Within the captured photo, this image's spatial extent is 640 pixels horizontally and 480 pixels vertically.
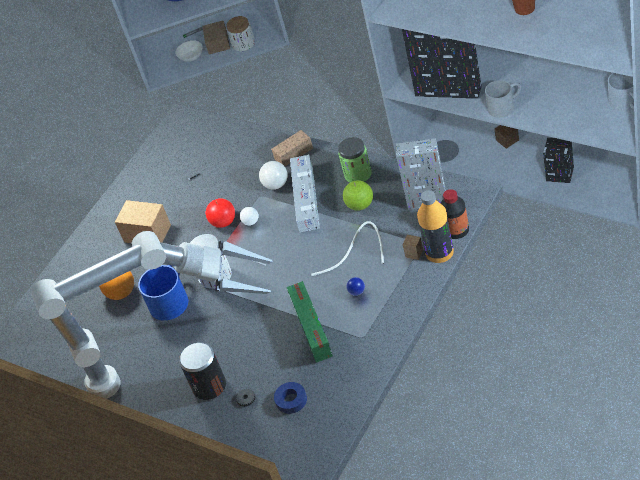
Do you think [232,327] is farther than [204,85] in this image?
No

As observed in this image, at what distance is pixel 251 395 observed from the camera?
283.0 cm

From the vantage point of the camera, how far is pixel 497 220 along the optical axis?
13.736 feet

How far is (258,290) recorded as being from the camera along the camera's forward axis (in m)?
2.893

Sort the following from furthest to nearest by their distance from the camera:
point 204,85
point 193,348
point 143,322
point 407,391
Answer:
point 204,85, point 407,391, point 143,322, point 193,348

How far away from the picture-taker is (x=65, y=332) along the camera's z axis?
2.751 metres

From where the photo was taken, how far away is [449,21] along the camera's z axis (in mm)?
3890

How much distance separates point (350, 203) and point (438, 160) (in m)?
0.239

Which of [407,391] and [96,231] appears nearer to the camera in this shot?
[96,231]

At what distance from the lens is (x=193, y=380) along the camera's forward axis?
9.190ft

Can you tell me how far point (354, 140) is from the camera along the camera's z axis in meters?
3.135

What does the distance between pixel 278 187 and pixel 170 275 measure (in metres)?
0.348

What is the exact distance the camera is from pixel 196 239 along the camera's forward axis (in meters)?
3.010

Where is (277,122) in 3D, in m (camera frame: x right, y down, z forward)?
(-0.145, -0.402, 4.673)

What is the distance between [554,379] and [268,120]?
147.0 centimetres

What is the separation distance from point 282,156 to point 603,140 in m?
1.110

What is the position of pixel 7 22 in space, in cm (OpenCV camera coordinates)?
(-122.6, -85.4, 536.1)
